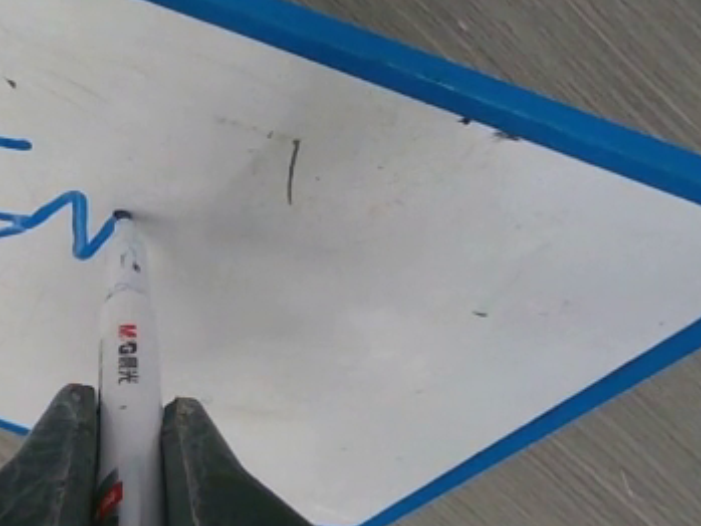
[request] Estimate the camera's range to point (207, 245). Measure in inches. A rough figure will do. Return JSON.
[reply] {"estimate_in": 7}
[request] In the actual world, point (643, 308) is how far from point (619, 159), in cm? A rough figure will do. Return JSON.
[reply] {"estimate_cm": 4}
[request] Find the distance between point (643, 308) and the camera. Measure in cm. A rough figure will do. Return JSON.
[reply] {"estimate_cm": 18}
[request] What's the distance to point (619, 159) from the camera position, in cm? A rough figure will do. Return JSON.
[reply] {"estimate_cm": 15}
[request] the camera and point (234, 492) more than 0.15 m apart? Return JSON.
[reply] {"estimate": false}
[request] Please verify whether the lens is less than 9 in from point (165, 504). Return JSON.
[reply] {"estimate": true}
